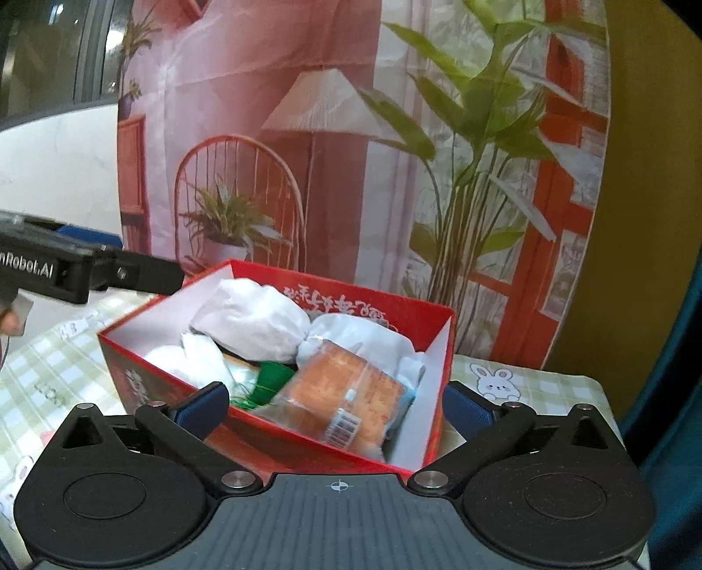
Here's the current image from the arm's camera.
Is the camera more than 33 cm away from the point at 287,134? Yes
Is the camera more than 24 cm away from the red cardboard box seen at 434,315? Yes
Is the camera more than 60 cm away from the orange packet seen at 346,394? No
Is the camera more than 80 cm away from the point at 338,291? No
